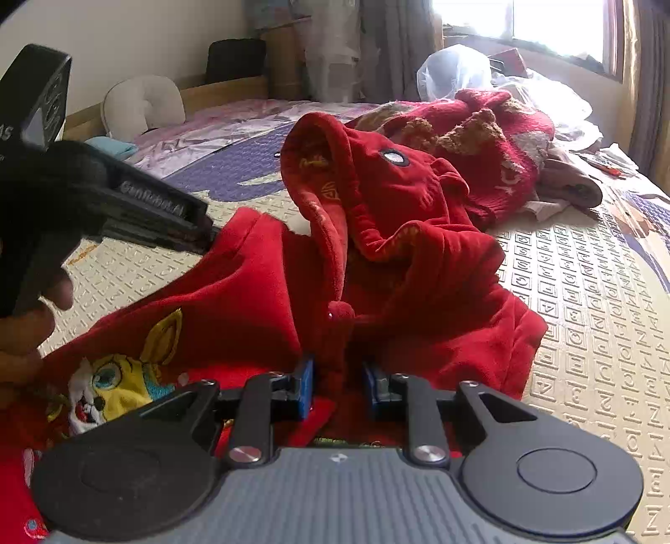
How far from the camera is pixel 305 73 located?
1.367 m

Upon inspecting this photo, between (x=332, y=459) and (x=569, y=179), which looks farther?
(x=569, y=179)

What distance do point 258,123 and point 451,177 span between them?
827mm

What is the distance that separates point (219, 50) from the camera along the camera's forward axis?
116.3 cm

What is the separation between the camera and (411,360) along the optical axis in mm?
145

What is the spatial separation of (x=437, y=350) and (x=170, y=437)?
123mm

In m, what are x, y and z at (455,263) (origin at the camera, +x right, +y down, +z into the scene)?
(0.061, -0.014, 0.156)

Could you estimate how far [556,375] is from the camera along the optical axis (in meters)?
0.164

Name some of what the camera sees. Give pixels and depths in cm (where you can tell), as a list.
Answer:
- white cushion (143,105): 92.0 cm
- clear plastic bag (457,71)
- cream embossed mat (586,314): 19.9 cm

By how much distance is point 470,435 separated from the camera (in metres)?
0.068

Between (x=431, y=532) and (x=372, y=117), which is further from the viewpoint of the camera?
(x=372, y=117)

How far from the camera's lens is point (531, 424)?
0.061 metres

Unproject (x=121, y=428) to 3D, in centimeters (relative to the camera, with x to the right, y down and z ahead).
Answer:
(-5.2, 3.4, 5.7)

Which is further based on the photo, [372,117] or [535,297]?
[372,117]

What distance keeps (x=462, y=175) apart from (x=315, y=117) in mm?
202

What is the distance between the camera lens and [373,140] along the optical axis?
27.0 centimetres

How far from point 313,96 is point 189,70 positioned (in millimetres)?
676

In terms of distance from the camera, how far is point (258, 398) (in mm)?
80
